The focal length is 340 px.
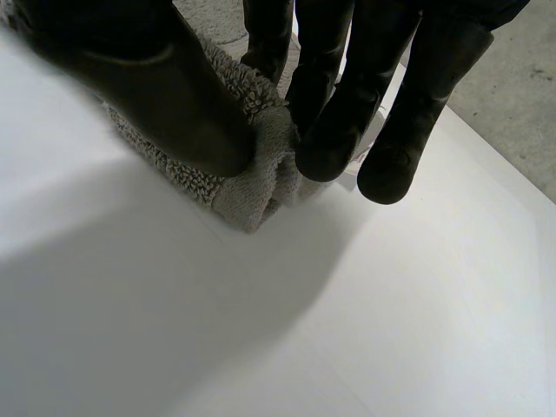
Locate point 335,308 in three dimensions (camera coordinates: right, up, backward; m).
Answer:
(0.026, -0.045, -0.149)

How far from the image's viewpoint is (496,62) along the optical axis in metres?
0.498

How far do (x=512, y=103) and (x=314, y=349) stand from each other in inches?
21.35

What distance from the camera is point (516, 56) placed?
0.483 m

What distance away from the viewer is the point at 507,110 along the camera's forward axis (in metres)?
0.509

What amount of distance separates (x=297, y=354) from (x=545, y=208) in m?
0.461

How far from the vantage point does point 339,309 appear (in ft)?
0.492

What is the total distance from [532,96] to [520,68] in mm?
45

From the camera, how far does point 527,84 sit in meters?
0.486

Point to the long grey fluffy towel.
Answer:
[253,186]

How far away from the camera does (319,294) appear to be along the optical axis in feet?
0.488

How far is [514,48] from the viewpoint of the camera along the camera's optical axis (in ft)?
1.577

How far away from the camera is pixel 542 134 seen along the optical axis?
1.628ft

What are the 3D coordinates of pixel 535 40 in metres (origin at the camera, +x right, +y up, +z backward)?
(0.358, 0.227, -0.467)
